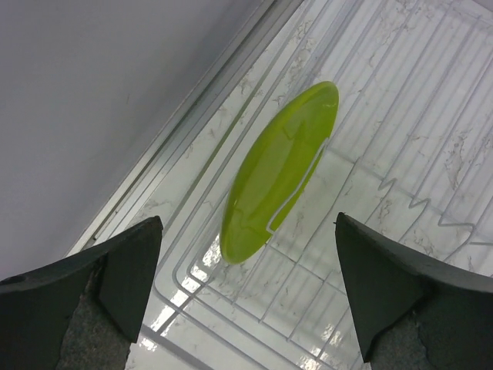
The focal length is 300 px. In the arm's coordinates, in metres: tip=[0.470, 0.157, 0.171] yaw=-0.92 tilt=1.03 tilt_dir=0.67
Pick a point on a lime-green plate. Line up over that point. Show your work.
Lime-green plate: pixel (288, 159)
Spot straight below the gripper: (251, 226)
Error right in the image ~ 0.025 m
Error up in the image ~ 0.044 m
Image right, in the arm's axes = (cos(yaw), sin(yaw)) = (cos(-0.92), sin(-0.92)) = (0.606, -0.796)
Image up, in the arm's axes = (-sin(yaw), cos(yaw)) = (0.796, 0.606)
Move = error right * image right + error up * image up = 0.025 * (0.606, -0.796) + 0.044 * (0.796, 0.606) = (0.050, 0.007) m
Goal = tip + move = (0.470, 0.157) + (0.050, 0.007) = (0.520, 0.164) m
Distance to move = sqrt(0.050**2 + 0.007**2) = 0.050 m
Lined up before the move (within 0.02 m)? 0.050 >= 0.02, so no
